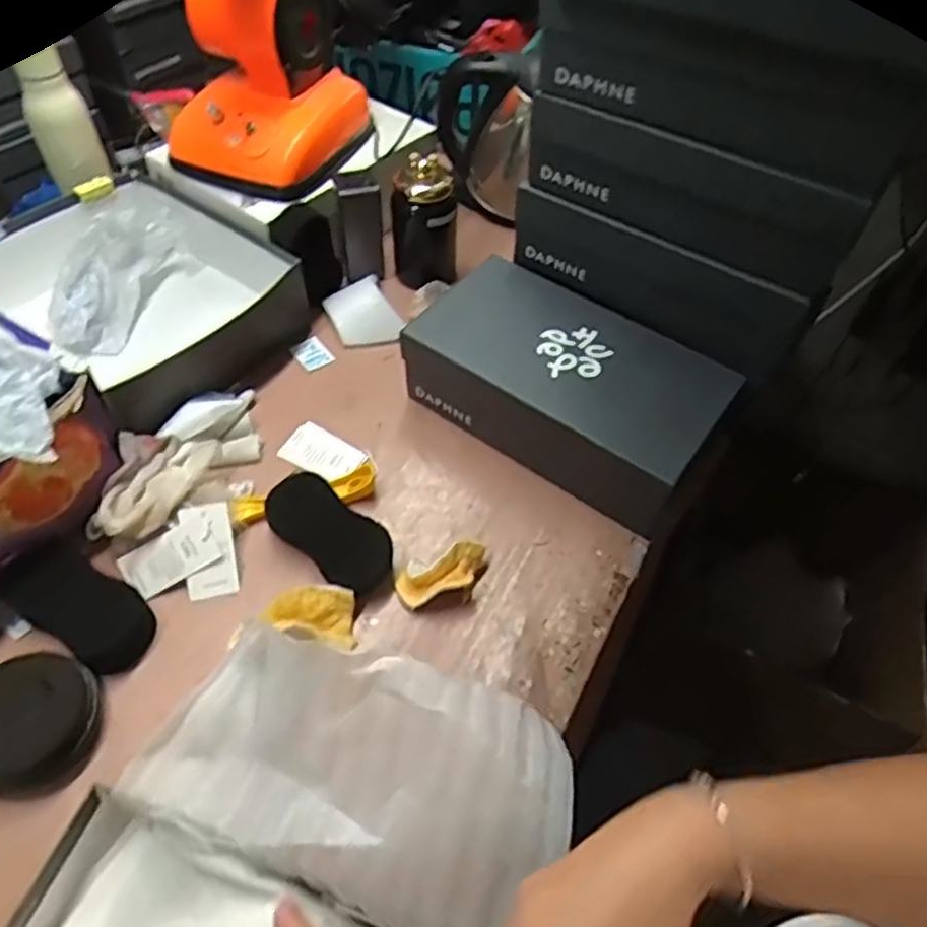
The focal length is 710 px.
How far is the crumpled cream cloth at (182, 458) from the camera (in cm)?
67.3
